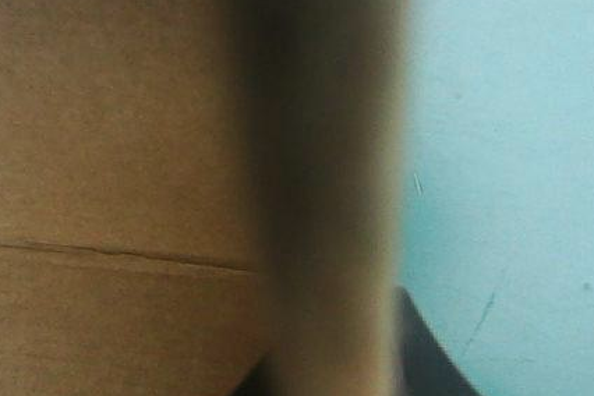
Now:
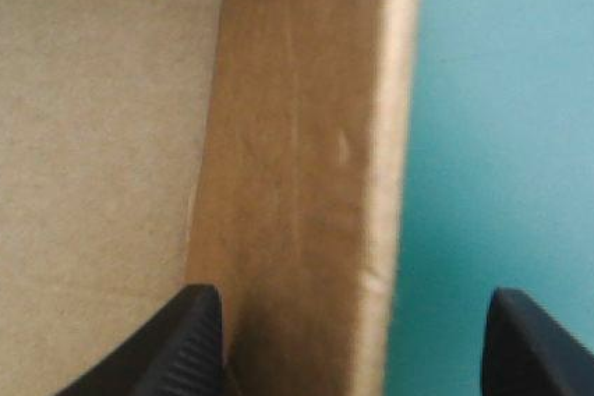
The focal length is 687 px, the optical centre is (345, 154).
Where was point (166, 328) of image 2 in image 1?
on the gripper
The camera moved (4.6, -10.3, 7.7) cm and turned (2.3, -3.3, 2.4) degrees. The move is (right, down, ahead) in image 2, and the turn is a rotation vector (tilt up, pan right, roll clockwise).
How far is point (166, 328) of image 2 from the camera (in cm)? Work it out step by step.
Same point in image 1: it moves with the camera, so can't triangulate
Depth ≈ 9.9 cm
